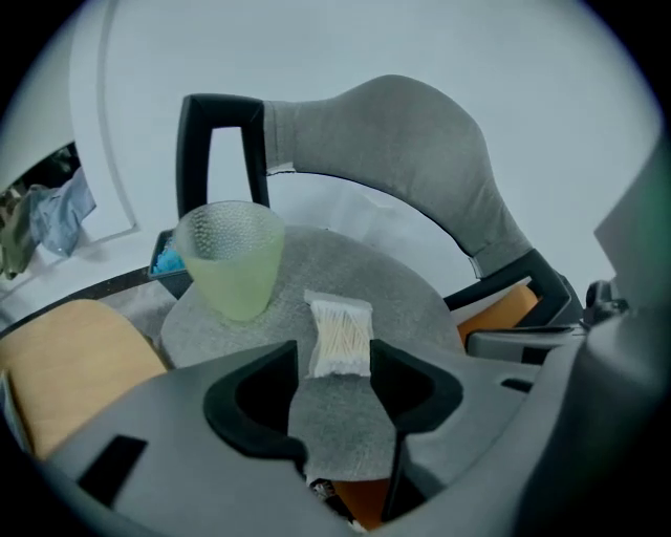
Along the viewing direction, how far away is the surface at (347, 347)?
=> 13.8 cm
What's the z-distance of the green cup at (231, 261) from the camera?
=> 8.5 cm
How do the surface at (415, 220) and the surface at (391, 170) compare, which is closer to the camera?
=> the surface at (391, 170)
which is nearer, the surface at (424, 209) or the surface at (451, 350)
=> the surface at (451, 350)
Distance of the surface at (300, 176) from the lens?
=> 58.0 cm
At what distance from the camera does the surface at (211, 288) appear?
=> 9.7 cm
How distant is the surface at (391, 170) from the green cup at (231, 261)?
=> 35.7 cm
